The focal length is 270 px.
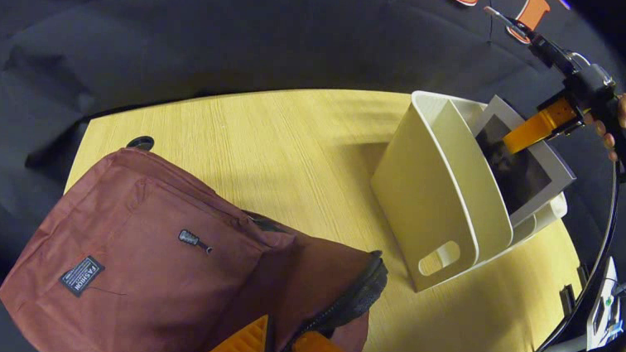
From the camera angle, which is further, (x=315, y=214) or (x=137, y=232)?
(x=315, y=214)

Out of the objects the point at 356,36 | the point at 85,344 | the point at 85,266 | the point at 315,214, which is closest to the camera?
the point at 85,344

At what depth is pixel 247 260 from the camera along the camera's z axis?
273 millimetres

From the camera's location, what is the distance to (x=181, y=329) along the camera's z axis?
199mm

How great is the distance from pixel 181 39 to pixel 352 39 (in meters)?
0.328

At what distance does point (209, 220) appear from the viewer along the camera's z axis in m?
0.271

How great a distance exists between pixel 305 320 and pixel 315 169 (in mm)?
360

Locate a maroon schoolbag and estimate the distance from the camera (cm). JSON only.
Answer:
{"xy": [133, 278], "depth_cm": 20.6}

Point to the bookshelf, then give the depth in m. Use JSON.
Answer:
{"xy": [440, 195], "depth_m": 0.293}

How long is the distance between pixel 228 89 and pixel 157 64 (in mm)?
172

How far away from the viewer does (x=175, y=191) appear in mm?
270

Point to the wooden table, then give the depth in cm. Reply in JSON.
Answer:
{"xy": [281, 138], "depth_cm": 49.7}

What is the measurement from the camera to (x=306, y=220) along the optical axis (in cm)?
38.6

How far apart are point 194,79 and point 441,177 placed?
48.2 centimetres

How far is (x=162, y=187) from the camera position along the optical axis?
0.876ft

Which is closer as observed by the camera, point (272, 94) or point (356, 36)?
point (356, 36)

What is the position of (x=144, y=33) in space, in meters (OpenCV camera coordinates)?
(-0.264, -0.297, 0.324)

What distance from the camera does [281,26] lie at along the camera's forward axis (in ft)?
1.360

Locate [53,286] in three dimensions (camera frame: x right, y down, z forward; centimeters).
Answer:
(-26.6, 11.8, 14.9)

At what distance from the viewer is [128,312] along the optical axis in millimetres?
182
